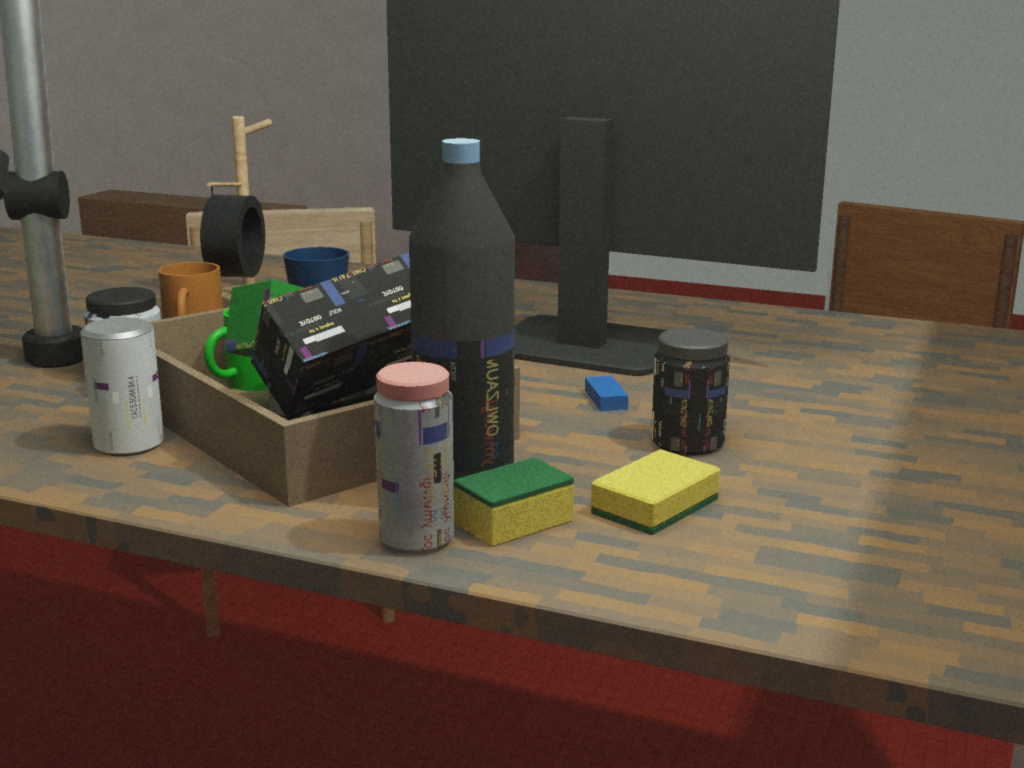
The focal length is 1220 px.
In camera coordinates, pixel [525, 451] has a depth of 118.3 cm.
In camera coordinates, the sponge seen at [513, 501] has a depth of 98.6 cm.
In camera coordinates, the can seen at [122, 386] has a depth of 114.2 cm.
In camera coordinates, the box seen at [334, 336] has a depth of 107.5 cm.
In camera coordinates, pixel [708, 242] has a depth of 140.2 cm.
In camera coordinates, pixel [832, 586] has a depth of 92.5 cm.
